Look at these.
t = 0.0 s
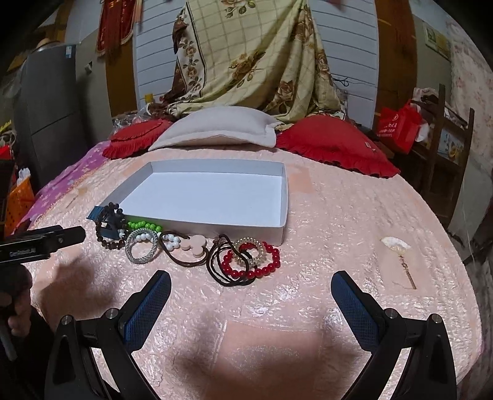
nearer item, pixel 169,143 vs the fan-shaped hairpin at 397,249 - the fan-shaped hairpin at 397,249
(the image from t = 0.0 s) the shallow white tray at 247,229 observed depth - 24 cm
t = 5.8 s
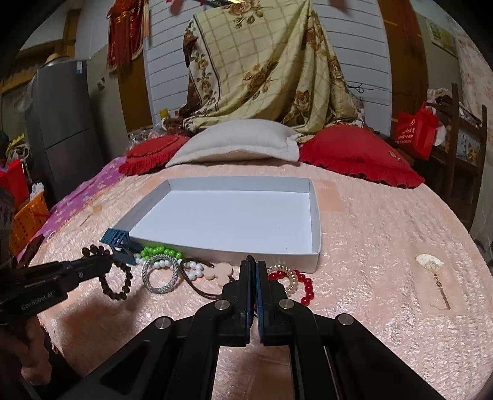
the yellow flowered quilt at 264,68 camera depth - 80 cm
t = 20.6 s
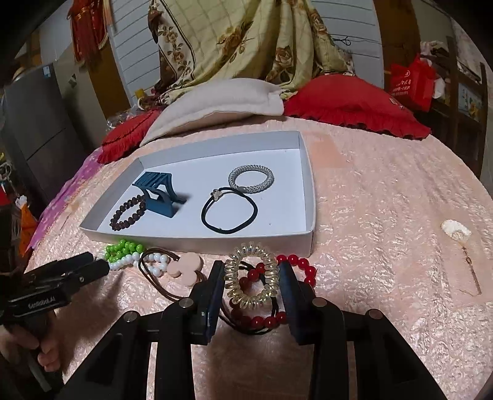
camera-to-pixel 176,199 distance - 23 cm
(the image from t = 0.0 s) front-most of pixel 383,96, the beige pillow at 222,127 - the beige pillow at 222,127
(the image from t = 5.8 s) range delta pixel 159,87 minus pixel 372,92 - 27 cm
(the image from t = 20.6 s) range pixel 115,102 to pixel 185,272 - 162 cm
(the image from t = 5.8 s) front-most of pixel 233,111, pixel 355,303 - pixel 355,303
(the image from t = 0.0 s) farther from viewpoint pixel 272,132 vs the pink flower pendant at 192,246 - pixel 272,132
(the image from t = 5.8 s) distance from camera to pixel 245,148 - 50 cm
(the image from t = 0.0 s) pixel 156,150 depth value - 55 cm
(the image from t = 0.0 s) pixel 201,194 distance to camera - 35 cm
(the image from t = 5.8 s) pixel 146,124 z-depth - 125 cm
